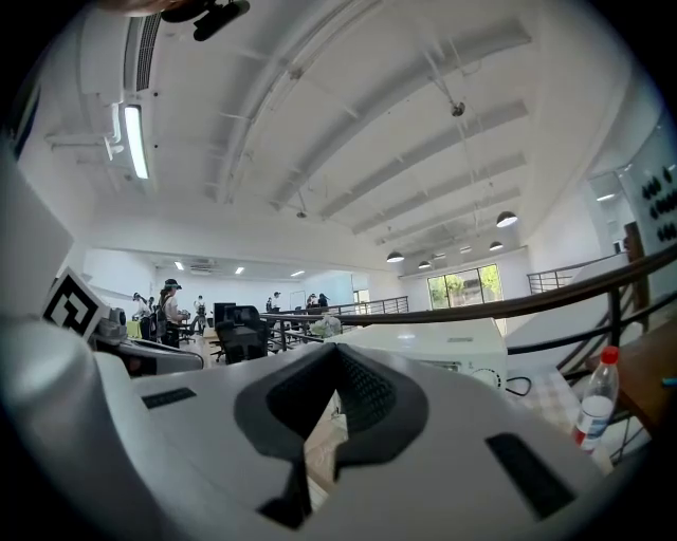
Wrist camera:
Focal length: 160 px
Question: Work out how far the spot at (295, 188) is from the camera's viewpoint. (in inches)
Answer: It's roughly 124.2 inches from the lens.

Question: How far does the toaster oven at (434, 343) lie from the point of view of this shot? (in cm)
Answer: I'd estimate 27.2 centimetres.

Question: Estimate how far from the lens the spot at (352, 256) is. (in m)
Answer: I'd estimate 5.537 metres.

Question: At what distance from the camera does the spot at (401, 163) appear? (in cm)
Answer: Close to 287.0 centimetres.

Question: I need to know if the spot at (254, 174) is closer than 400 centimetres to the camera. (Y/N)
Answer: Y

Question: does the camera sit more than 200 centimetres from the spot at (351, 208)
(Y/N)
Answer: Y

